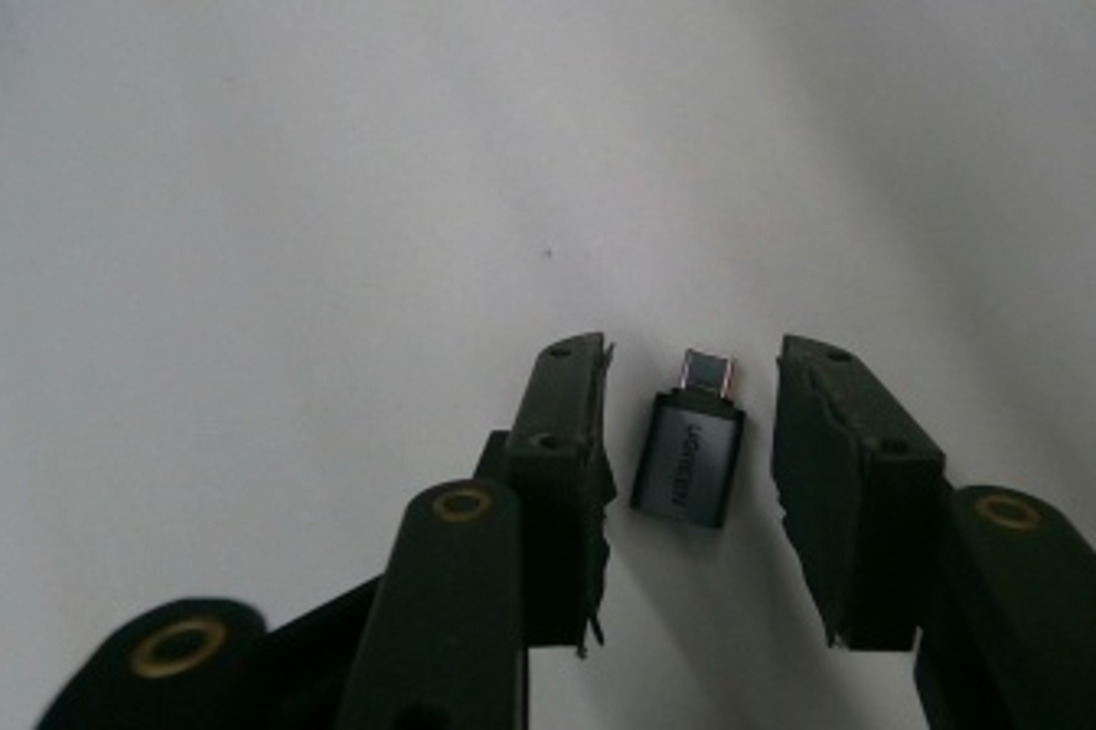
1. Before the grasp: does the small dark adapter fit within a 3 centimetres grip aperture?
Yes
